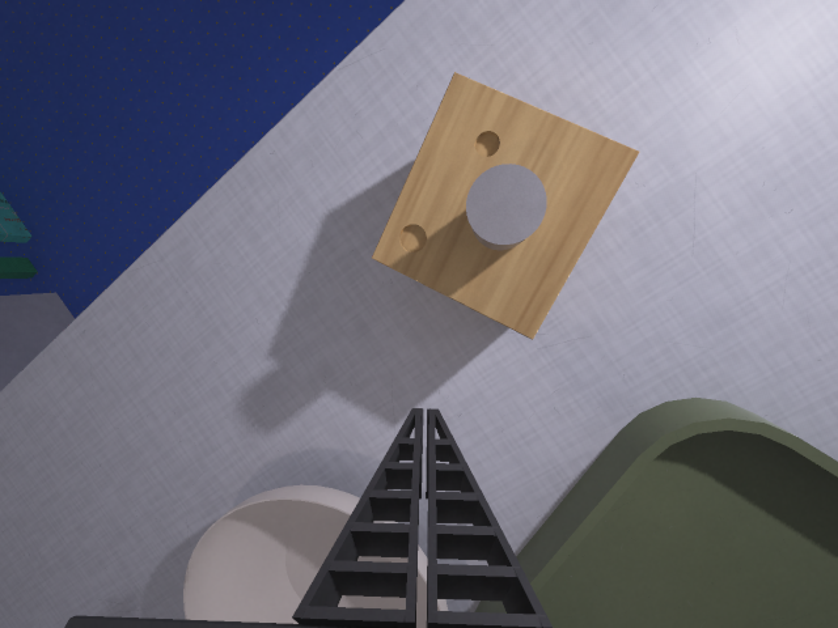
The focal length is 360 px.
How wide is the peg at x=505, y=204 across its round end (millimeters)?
29
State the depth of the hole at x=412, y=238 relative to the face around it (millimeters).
4
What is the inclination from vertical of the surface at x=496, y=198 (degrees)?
90
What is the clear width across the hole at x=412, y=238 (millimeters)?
14
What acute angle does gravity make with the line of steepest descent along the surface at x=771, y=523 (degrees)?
90
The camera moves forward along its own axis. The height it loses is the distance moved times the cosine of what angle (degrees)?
13
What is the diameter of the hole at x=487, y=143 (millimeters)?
12
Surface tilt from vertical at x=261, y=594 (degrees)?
61
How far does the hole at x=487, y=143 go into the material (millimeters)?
4
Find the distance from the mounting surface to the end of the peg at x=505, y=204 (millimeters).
46
